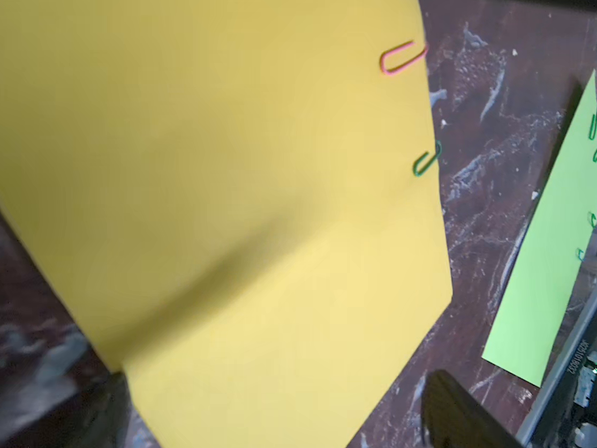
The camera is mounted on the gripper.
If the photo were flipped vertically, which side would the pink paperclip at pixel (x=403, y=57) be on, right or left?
Right
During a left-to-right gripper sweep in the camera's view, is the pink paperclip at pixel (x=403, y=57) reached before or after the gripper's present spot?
After
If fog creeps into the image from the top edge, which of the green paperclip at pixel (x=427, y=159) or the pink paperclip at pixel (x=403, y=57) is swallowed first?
The pink paperclip
